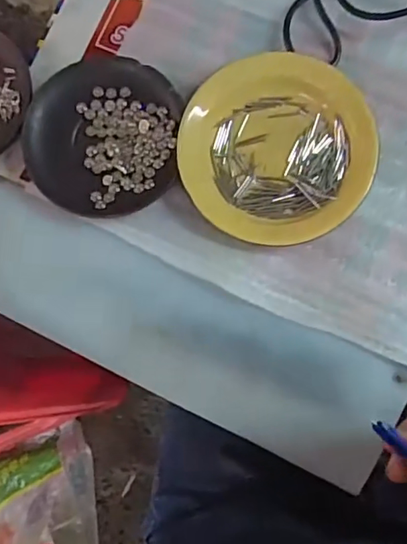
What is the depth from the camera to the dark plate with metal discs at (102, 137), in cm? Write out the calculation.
Edge pixels: (21, 136), (176, 136)
Actual span across the view ≈ 11.3 cm
Span in pixels = 176 - 21 = 155 px
Focal length ≈ 540 px
Distance = focal length · actual span / span in pixels = 540 · 11.3 / 155 = 39.4 cm
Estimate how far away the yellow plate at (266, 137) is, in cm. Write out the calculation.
Edge pixels: (176, 148), (380, 148)
Actual span across the view ≈ 14.0 cm
Span in pixels = 380 - 176 = 204 px
Distance = focal length · actual span / span in pixels = 540 · 14.0 / 204 = 37.1 cm
